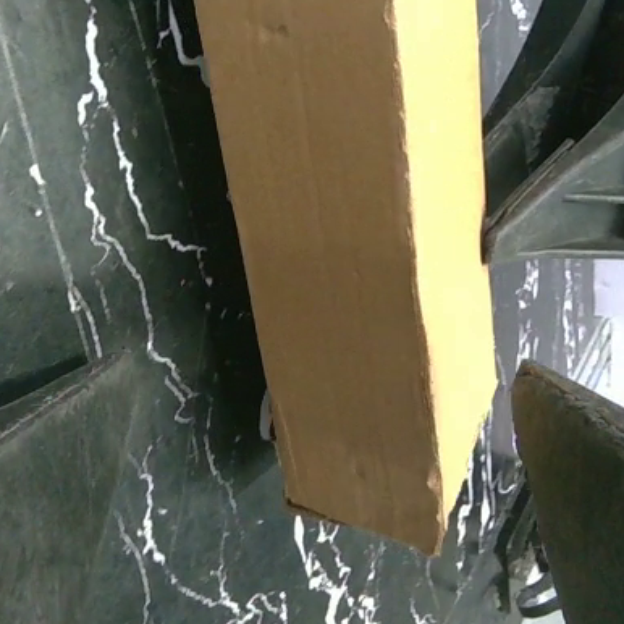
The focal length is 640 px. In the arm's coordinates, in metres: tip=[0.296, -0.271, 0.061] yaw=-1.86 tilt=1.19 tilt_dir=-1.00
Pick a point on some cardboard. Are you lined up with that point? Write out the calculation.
Cardboard: pixel (337, 5)
Spot straight below the gripper: (178, 352)
Gap right in the image ≈ -0.006 m (as if seen from straight overhead; perspective puts the point's pixel right of the landing spot)
Gap up in the image ≈ 0.080 m
Image right, in the arm's axes = (cos(yaw), sin(yaw)) = (cos(-1.86), sin(-1.86)) = (-0.285, -0.958)
Image up, in the arm's axes = (-sin(yaw), cos(yaw)) = (0.958, -0.285)
Move = gap right × image right + gap up × image up = -0.006 × (-0.285, -0.958) + 0.080 × (0.958, -0.285) = (0.078, -0.017) m
Goal = tip + move = (0.296, -0.271) + (0.078, -0.017) = (0.374, -0.288) m
Length of the move = √(0.078² + (-0.017)²) = 0.080 m
Lined up (within 0.02 m)? 0.080 ≥ 0.02, so no
